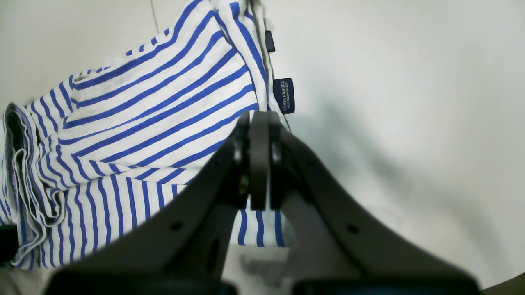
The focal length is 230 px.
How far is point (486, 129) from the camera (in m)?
0.167
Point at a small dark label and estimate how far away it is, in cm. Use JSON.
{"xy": [283, 84], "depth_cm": 20.3}
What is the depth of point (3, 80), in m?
0.292
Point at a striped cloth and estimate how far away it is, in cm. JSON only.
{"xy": [112, 141], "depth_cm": 24.6}
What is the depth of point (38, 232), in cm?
27.0
